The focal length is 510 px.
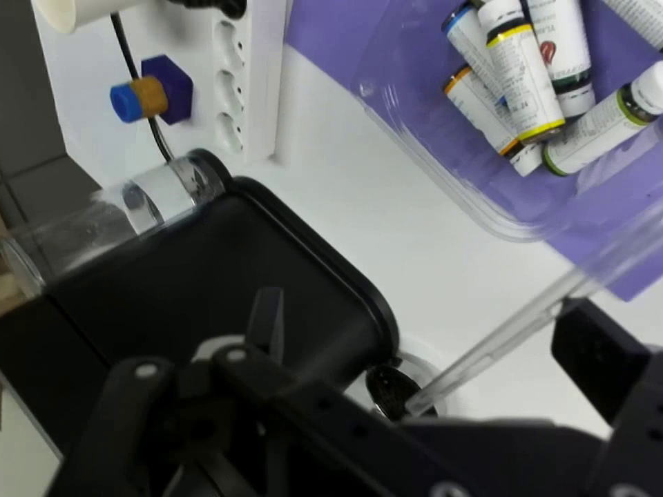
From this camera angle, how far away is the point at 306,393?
9.5 cm

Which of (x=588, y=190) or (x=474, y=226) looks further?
(x=474, y=226)

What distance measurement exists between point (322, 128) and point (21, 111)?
4.163 feet

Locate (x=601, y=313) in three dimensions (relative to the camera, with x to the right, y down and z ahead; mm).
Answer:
(74, 18, 140)

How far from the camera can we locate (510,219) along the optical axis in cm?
36.6

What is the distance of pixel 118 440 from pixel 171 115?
53.0 cm

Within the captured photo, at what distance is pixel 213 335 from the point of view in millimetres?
455

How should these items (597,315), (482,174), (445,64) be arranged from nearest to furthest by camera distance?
(597,315) → (445,64) → (482,174)

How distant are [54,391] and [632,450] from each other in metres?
0.42

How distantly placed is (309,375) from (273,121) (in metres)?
0.24

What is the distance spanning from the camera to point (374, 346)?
1.663 feet

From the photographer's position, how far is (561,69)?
273 mm

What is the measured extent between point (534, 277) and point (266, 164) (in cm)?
28.9

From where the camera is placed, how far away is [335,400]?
0.304 feet

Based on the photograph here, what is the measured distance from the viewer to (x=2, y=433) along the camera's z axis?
68.23 inches

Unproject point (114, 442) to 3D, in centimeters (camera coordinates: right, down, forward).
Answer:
(-3.7, 3.3, 8.6)

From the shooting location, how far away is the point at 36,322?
1.432 ft

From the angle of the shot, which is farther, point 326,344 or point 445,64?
point 326,344

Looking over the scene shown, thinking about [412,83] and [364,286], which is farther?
[364,286]

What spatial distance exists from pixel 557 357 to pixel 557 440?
7.3 cm

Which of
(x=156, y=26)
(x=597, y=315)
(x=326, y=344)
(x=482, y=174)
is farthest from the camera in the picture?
(x=156, y=26)

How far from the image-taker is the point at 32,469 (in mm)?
1702

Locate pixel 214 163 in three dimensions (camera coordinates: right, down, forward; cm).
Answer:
(-13.6, -9.9, 58.9)
